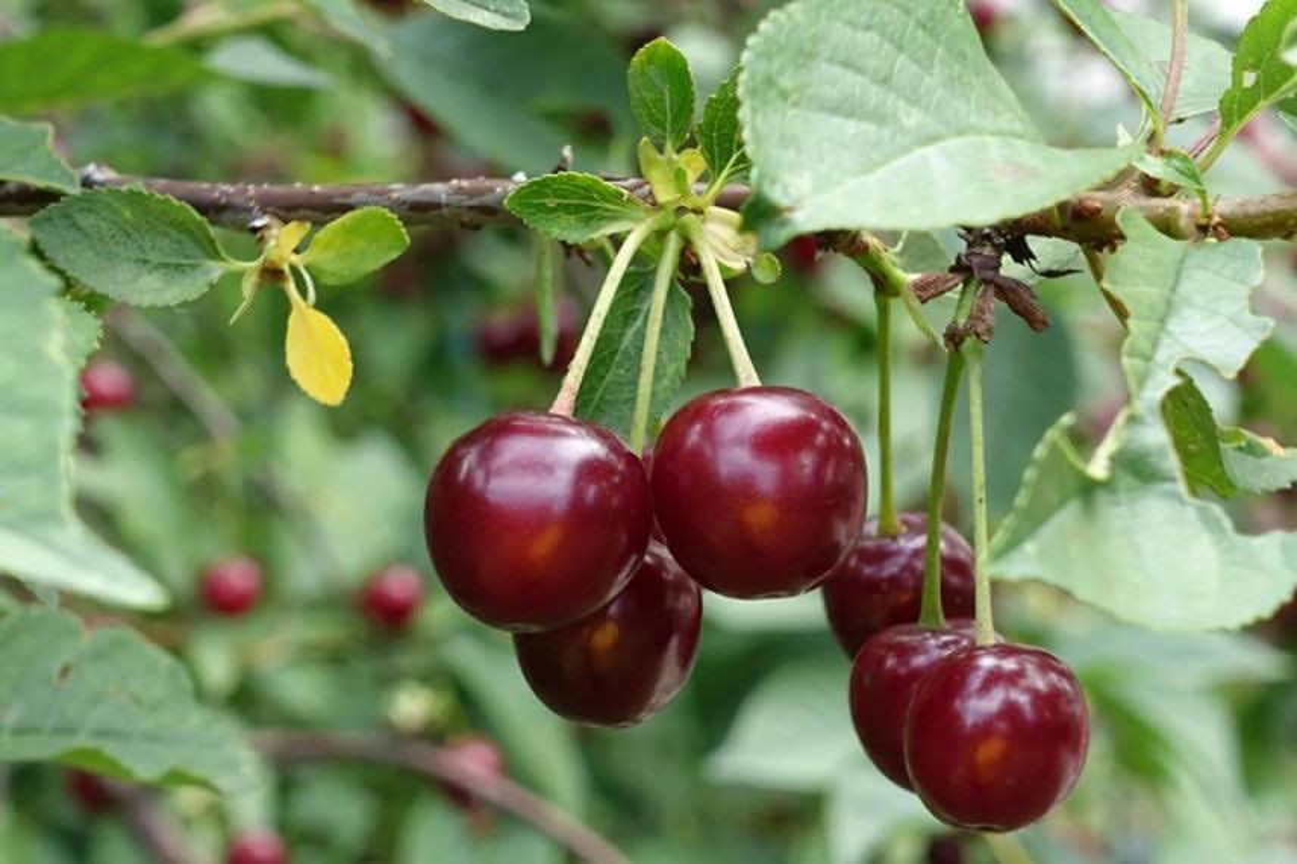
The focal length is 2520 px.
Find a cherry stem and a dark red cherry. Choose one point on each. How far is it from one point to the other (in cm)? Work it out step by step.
Cherry stem: pixel (978, 493), depth ≈ 23.3 cm
Dark red cherry: pixel (537, 519), depth ≈ 22.7 cm
Difference in the image plane ≈ 4.1 cm
Depth difference = 23.3 - 22.7 = 0.6 cm
Total distance = sqrt(difference in the image plane^2 + depth difference^2) = sqrt(4.1^2 + 0.6^2) = 4.1 cm
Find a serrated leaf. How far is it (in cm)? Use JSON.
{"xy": [131, 246], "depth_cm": 24.5}
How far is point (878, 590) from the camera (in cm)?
26.5
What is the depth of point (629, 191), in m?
0.242
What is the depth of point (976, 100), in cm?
22.0
